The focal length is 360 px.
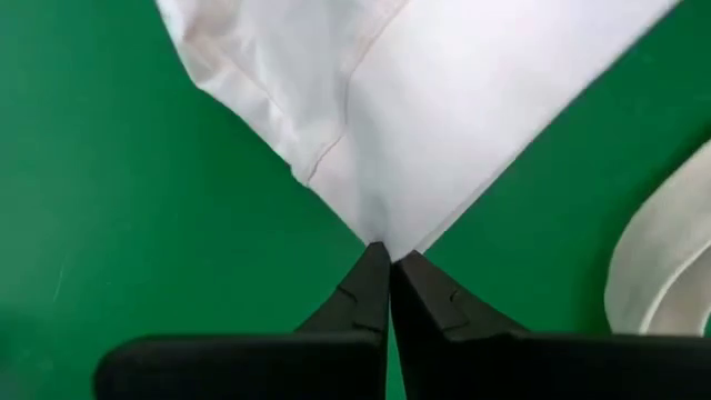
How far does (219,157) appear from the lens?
0.129 m

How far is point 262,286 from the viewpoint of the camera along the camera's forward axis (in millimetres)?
149

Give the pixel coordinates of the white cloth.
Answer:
(382, 236)

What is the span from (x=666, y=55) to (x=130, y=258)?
0.695 feet

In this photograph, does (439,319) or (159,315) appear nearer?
(439,319)

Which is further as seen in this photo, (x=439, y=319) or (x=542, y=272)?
(x=542, y=272)

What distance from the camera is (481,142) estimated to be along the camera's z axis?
12.0cm

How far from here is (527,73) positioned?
12.0 centimetres

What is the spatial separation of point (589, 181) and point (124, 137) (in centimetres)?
17.4

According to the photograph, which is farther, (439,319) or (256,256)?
(256,256)

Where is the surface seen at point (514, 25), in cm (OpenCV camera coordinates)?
(5.2, -5.6, 11.6)

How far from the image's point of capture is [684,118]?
13.6 cm

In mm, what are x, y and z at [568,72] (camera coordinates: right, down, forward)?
(73, -43, 122)

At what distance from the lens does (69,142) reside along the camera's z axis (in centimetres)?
12.3

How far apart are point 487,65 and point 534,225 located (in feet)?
0.229

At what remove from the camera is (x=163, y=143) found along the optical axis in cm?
12.5

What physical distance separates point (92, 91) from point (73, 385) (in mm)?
131

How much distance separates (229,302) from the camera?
0.494 feet
